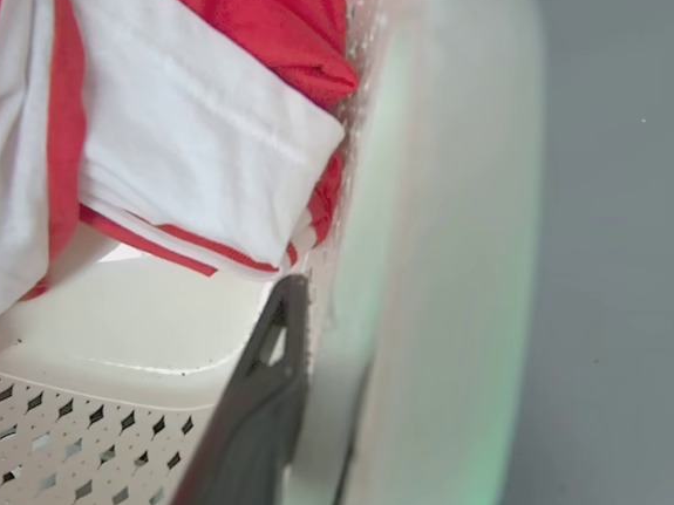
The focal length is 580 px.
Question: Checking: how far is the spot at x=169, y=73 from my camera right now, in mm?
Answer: Approximately 225 millimeters.

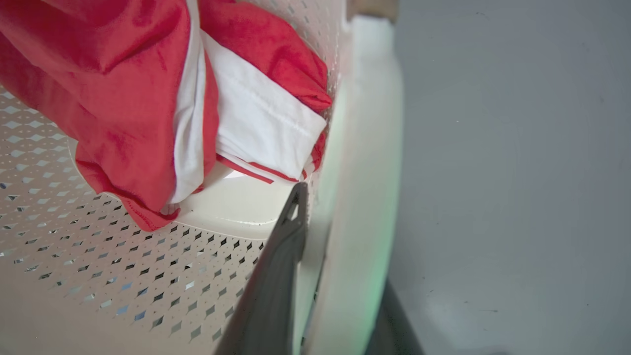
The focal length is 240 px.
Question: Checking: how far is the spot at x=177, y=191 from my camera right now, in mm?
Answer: Approximately 250 millimeters.

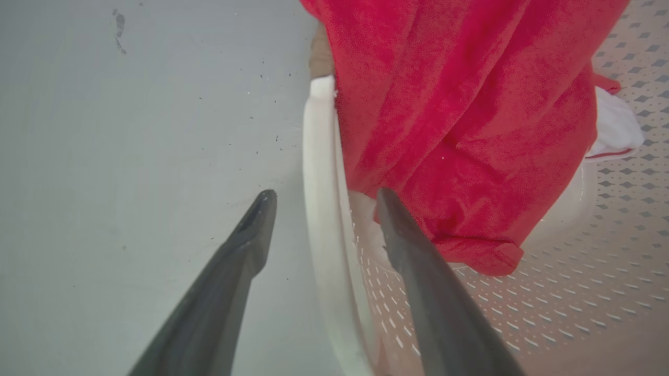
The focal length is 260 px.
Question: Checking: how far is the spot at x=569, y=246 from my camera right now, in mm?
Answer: Approximately 239 millimeters.

